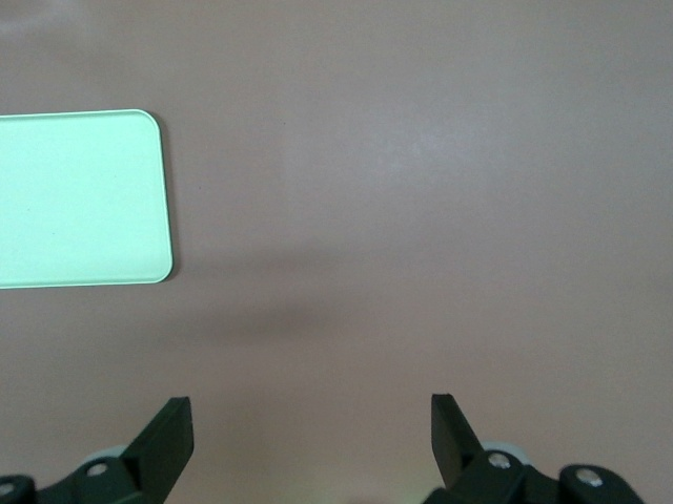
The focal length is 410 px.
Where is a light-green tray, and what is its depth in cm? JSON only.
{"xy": [85, 212], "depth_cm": 63.3}
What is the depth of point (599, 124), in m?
0.597
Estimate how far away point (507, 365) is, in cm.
65.4
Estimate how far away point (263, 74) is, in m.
0.600
